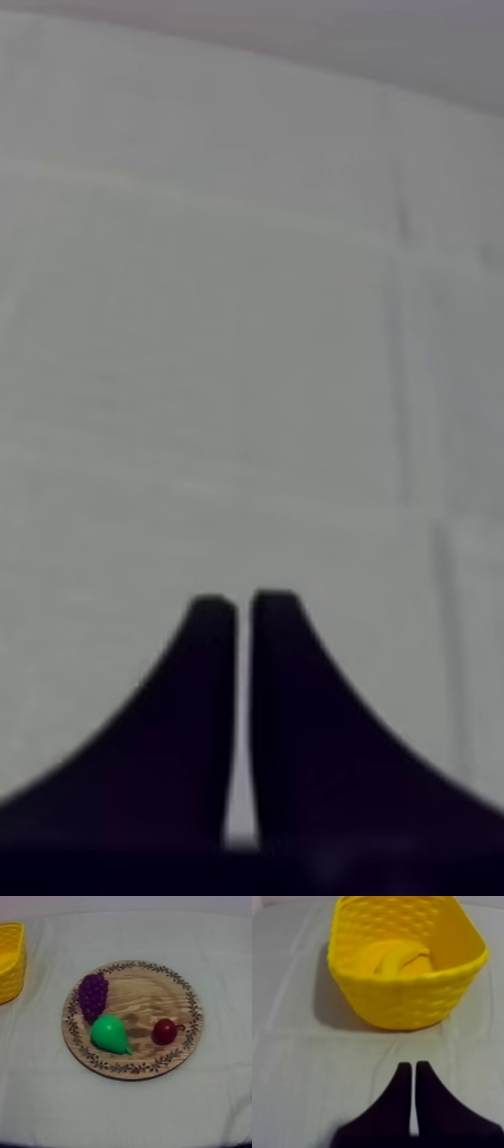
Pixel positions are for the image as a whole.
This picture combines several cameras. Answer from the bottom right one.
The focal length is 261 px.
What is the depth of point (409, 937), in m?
0.471
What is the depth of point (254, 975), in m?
0.431
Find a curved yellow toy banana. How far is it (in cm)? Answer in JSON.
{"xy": [398, 955], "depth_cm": 44.8}
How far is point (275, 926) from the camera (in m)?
0.531
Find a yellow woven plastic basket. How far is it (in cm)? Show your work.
Pixel: (406, 996)
Opposite edges: (328, 963), (485, 963)
Apparent size = 485 − 328 = 157 px
Actual size ≈ 17.9 cm
Distance = focal length × actual size / apparent size = 261 × 17.9 / 157 = 29.8 cm
